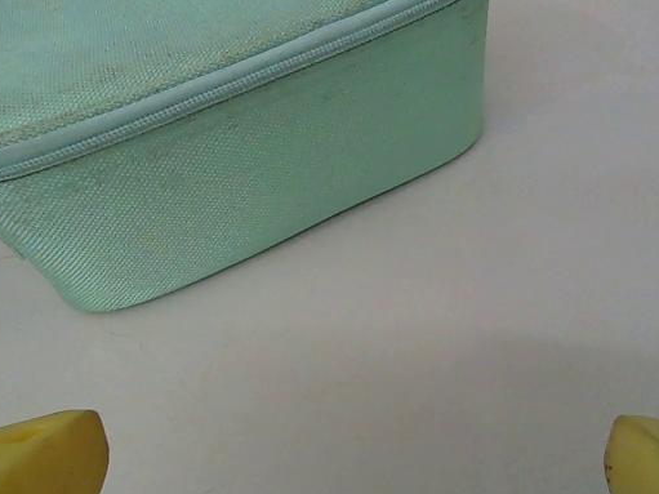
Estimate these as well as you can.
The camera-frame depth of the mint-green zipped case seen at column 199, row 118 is 16.6 centimeters.
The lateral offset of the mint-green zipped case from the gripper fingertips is 5.2 centimeters to the left.
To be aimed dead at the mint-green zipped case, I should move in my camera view up.
